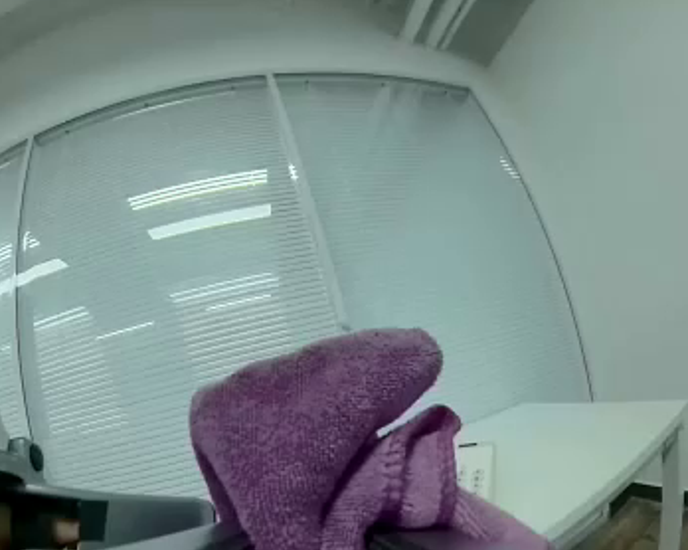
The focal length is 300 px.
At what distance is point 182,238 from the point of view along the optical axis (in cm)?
93.1

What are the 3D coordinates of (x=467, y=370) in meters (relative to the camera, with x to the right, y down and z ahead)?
(0.452, 0.325, 1.003)

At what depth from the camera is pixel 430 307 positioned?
3.471ft

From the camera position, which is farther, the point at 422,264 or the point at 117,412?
the point at 422,264

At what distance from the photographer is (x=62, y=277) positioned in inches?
30.34

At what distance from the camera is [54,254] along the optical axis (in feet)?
2.60

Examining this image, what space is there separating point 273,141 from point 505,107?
125.2 cm

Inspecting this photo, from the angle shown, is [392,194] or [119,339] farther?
[392,194]

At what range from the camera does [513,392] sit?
1.02m

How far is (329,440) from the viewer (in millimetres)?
74

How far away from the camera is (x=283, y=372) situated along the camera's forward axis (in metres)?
0.09

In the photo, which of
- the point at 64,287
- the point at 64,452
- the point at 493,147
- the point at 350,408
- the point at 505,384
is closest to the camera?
the point at 350,408

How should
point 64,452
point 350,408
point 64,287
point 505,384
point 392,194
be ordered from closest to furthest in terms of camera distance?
1. point 350,408
2. point 64,452
3. point 64,287
4. point 505,384
5. point 392,194

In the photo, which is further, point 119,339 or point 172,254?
point 172,254

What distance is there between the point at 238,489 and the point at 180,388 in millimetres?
855

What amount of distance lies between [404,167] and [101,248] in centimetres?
118.2

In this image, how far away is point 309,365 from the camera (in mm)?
91

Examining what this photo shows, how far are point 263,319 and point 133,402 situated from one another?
0.48 m

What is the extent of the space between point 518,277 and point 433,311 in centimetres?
47.1

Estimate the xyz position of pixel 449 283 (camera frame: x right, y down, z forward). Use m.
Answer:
(0.395, 0.023, 1.115)

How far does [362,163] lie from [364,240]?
355 millimetres

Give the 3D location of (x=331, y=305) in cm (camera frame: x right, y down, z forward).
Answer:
(-4.1, 9.8, 97.1)

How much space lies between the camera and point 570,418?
2.247ft
